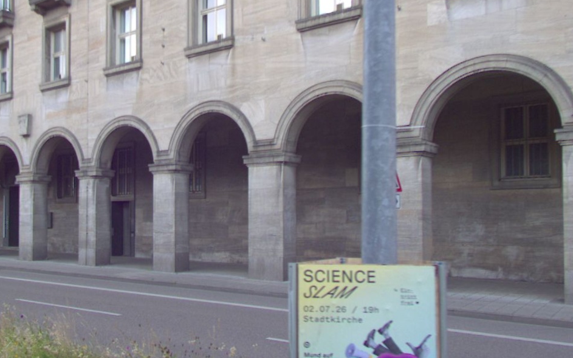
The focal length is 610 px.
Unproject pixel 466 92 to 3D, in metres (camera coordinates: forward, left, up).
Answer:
(17.66, -4.68, 2.23)

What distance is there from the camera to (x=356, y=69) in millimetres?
15462

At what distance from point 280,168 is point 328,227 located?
3.79 m

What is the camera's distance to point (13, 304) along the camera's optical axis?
10.9 metres

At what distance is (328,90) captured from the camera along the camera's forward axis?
51.8ft

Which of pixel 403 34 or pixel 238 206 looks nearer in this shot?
pixel 403 34

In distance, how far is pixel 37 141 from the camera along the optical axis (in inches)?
859

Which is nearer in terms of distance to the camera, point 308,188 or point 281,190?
point 281,190

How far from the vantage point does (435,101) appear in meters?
14.5

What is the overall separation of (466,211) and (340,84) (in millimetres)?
5000

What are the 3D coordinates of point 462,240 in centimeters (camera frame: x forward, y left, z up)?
(1748, -459, -164)

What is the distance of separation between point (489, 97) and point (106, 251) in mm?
12607

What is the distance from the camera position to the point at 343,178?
1927 cm

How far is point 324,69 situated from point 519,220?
6.16 metres

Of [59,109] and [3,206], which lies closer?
[59,109]

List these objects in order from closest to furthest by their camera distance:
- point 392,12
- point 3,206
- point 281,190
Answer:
point 392,12 < point 281,190 < point 3,206

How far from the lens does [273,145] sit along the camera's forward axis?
16502 millimetres

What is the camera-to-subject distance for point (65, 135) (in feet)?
68.7

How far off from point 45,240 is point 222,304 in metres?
12.7

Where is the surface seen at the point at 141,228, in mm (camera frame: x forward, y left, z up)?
(23508, 5721, -1900)

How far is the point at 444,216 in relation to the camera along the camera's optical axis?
17759 millimetres

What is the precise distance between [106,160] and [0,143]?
238 inches

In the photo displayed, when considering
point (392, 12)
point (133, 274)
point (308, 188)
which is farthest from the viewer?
point (308, 188)
